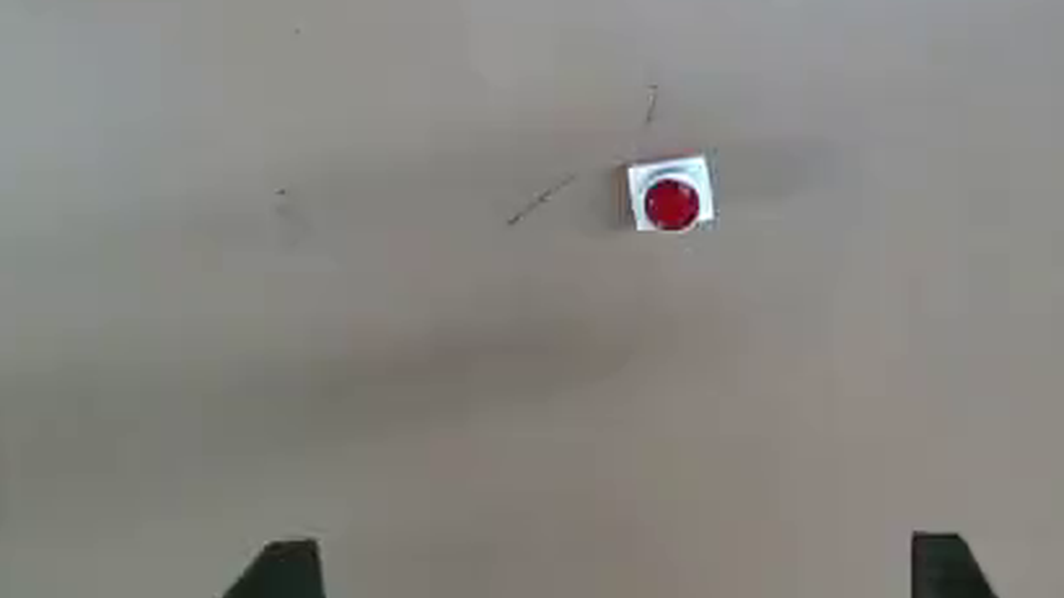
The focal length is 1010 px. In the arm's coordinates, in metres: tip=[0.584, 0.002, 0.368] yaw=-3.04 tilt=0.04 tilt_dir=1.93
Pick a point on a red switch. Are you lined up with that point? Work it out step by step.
Red switch: at (671, 200)
Spot straight below the gripper: (658, 221)
Error right in the picture ≈ 0.006 m
Error up in the picture ≈ 0.008 m
Picture right, in the arm's axes = (cos(yaw), sin(yaw)) = (cos(-3.04), sin(-3.04)) = (-0.995, -0.101)
Picture up, in the arm's axes = (-sin(yaw), cos(yaw)) = (0.101, -0.995)
Move = error right · picture right + error up · picture up = 0.006 · (-0.995, -0.101) + 0.008 · (0.101, -0.995) = (-0.005, -0.009) m
Goal = tip + move = (0.584, 0.002) + (-0.005, -0.009) = (0.579, -0.007) m
Distance to move = √((-0.005)² + (-0.009)²) = 0.010 m
Lined up (within 0.02 m)? 0.010 < 0.02, so yes
